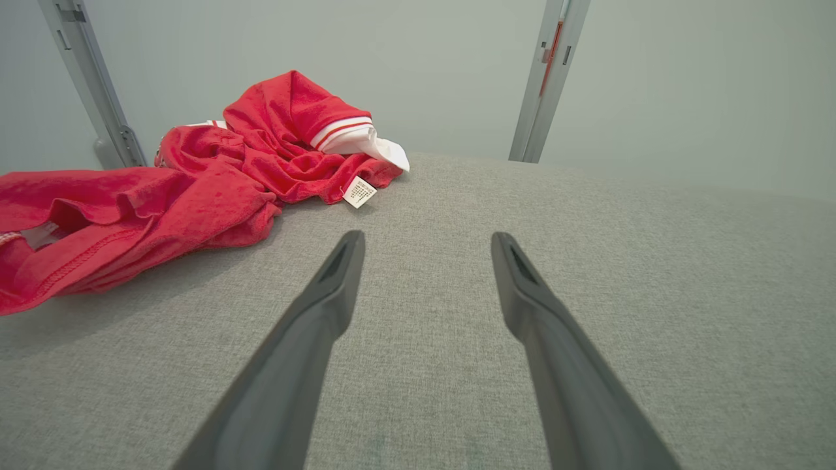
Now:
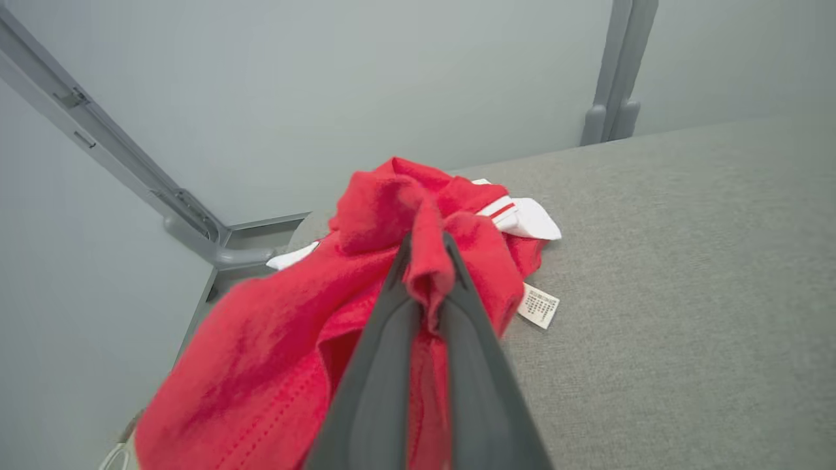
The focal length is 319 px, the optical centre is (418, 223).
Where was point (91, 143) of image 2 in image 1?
[67, 47]
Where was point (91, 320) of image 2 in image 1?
out of view
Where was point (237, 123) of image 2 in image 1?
[204, 82]
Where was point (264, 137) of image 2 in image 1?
[224, 102]
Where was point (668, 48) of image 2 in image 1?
[565, 124]
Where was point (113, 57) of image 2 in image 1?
out of view
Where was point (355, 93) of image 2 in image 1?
hidden
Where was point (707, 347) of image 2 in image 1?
[482, 246]
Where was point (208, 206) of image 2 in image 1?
[148, 155]
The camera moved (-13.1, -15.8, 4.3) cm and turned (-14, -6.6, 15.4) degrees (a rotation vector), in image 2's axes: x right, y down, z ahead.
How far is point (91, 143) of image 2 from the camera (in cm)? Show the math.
Same point in image 1: (67, 47)
Lens distortion: too large to triangulate
Estimated depth ≈ 54.9 cm
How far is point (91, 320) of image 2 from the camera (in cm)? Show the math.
Same point in image 1: out of view, so can't triangulate
Estimated depth ≈ 50.2 cm
